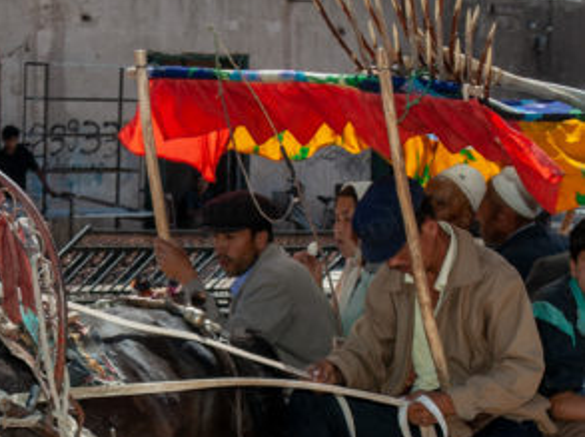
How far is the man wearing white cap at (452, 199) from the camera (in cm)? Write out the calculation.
Endpoints: (467, 163), (467, 231)
Real size: about 31.0 cm
Apparent size = 231 - 163 = 68 px
Focal length: about 1510 px
Depth = focal length * real size / apparent size = 1510 * 31.0 / 68 = 688.4 cm
